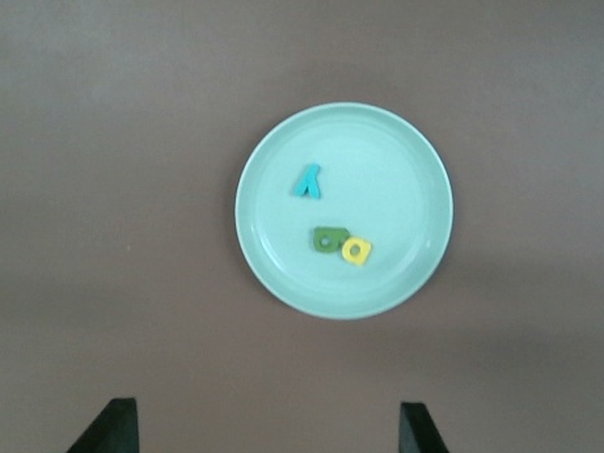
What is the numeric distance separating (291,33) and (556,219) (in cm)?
30.5

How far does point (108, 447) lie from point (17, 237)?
436 millimetres

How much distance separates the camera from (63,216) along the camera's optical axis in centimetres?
49.3

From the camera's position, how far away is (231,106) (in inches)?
18.58

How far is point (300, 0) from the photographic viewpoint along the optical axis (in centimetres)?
45.5

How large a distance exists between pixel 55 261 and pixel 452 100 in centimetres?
41.3

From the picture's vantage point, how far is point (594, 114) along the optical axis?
46.7cm

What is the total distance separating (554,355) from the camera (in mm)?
507

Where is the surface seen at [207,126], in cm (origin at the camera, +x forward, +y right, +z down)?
(47.6, -8.8, -9.4)

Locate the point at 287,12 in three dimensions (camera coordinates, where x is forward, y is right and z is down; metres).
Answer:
(0.457, -0.013, -0.192)

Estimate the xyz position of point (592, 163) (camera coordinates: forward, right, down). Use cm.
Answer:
(47.4, 27.5, -6.0)

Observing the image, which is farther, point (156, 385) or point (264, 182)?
point (156, 385)

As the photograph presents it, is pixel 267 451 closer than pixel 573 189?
No

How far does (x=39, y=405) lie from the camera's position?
1.736 feet

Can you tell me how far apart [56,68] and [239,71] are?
16.9 centimetres

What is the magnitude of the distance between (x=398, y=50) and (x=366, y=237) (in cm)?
17.5

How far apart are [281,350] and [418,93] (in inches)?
11.14

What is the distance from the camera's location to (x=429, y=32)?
0.457m

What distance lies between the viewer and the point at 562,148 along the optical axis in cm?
47.3

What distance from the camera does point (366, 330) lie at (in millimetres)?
507

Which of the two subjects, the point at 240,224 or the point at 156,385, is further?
the point at 156,385
